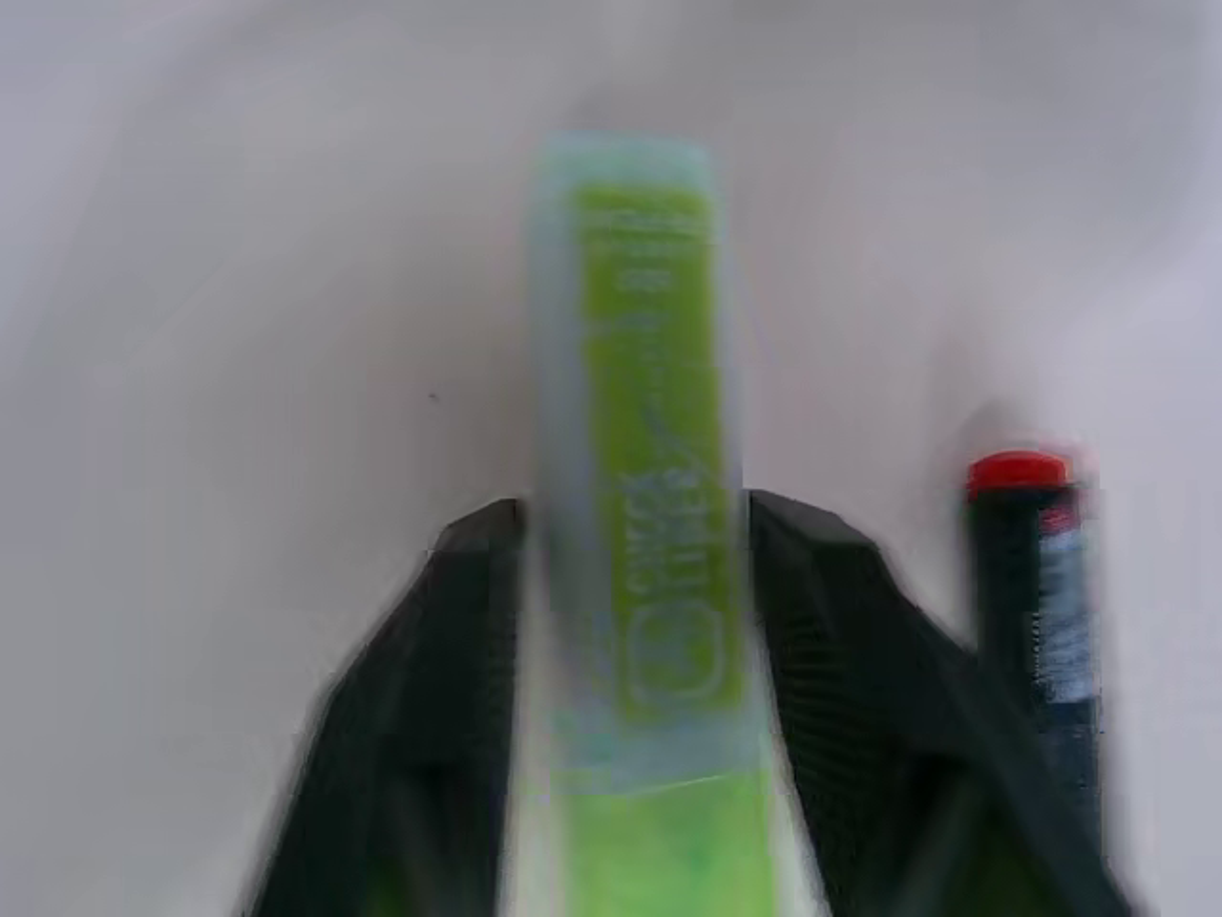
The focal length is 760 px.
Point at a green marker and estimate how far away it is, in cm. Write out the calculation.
Pixel: (663, 717)
Opposite edges: (547, 534), (743, 521)
Span in pixels = sqrt((743 - 547)^2 + (534 - 521)^2) = 196 px
Real span: about 2.4 cm
Depth = focal length * real span / span in pixels = 760 * 2.4 / 196 = 9.3 cm
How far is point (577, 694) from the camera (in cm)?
9.0
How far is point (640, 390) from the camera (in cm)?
8.8
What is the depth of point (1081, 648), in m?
0.128
